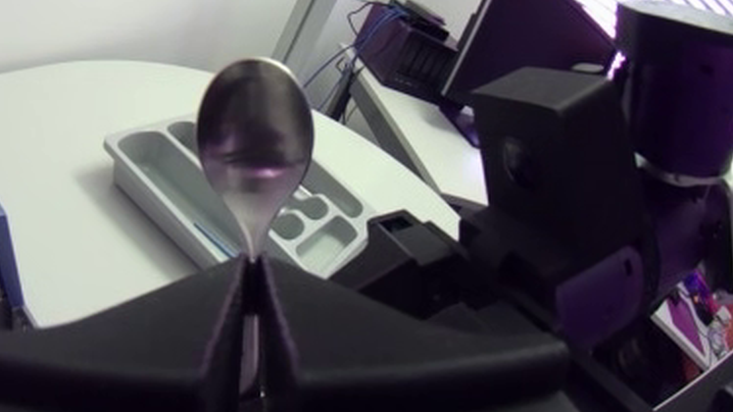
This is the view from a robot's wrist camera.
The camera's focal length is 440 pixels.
What distance is the spot at pixel x=177, y=75 from the camera at?
The spot at pixel x=177, y=75 has a depth from the camera of 75.3cm.
From this vantage point, how far off is the spot at pixel x=87, y=391?
Measured from the camera, the spot at pixel x=87, y=391 is 3.4cm away.
Give me the depth of the spot at pixel x=263, y=157.
Measured from the camera, the spot at pixel x=263, y=157 is 11.1cm away.
I'd like the distance from the camera to the spot at pixel x=573, y=167.
The spot at pixel x=573, y=167 sits 11.1cm from the camera.
